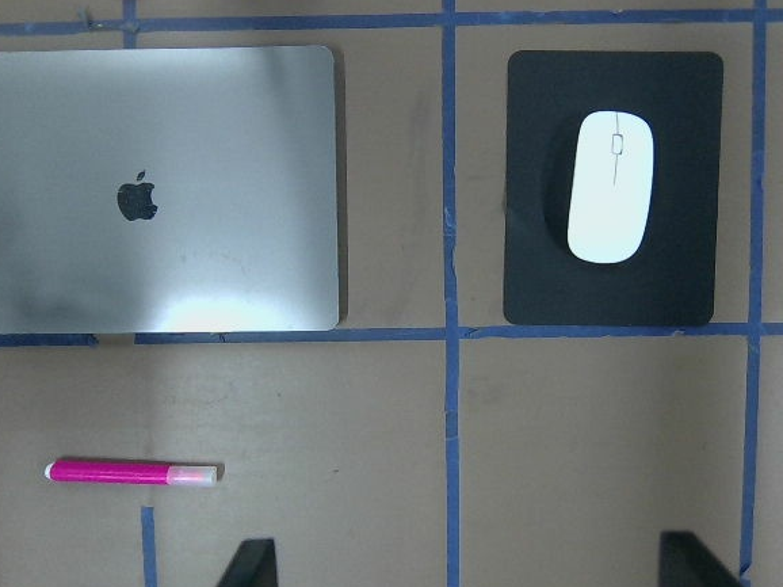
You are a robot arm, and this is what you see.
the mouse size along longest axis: 111mm
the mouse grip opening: 59mm
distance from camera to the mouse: 468mm
